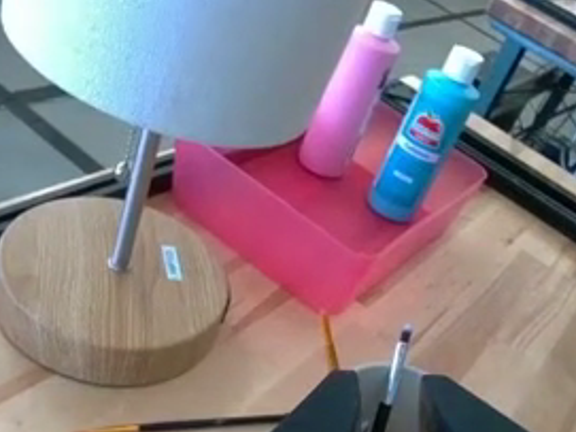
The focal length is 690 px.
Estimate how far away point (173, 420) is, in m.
0.395
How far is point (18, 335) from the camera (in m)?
0.386
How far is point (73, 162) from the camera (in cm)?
213.2
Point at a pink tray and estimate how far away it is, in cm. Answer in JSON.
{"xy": [294, 222], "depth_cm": 48.9}
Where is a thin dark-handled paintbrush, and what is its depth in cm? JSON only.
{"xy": [398, 364], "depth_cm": 32.8}
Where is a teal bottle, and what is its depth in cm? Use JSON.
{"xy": [441, 107], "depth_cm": 59.0}
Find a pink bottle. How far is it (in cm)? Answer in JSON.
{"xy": [356, 86], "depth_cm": 61.9}
